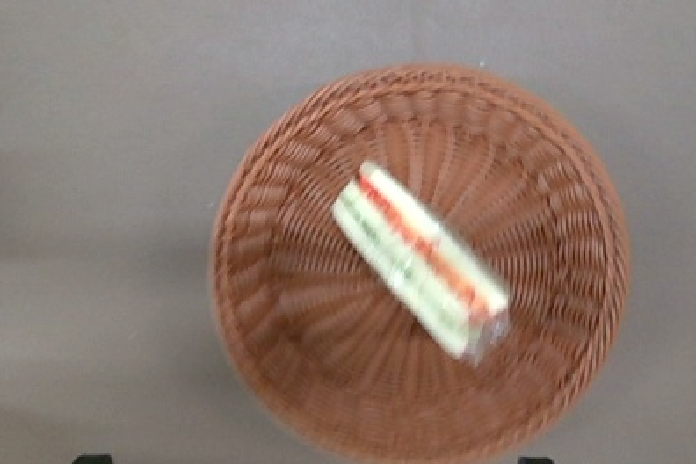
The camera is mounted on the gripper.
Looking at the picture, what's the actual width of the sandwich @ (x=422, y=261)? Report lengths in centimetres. Roughly 5.3 centimetres.
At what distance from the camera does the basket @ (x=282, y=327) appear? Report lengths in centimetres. Roughly 52.2 centimetres.
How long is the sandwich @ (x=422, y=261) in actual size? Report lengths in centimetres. Roughly 14.9 centimetres.
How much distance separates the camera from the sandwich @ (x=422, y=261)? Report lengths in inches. Roughly 17.1 inches.
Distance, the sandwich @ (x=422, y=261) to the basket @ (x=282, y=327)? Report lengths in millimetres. Roughly 144 millimetres.
